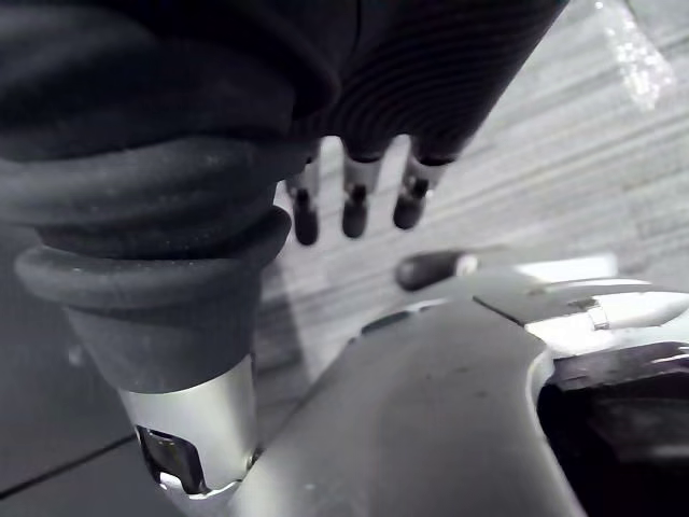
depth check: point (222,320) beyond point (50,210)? yes
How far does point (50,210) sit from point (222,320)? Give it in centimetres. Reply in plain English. A straight line from point (222,320) to point (50,210) would be 3.3 centimeters long.
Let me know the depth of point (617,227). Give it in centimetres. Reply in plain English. Looking through the camera, point (617,227) is about 48.7 centimeters away.
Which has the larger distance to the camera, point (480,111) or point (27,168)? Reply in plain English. From the camera's viewpoint, the farther of point (480,111) and point (27,168) is point (480,111).
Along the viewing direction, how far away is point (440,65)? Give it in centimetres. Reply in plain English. As far as I can tell, point (440,65) is 7.1 centimeters from the camera.
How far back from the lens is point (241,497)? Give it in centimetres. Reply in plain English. As far as I can tell, point (241,497) is 8.0 centimeters from the camera.
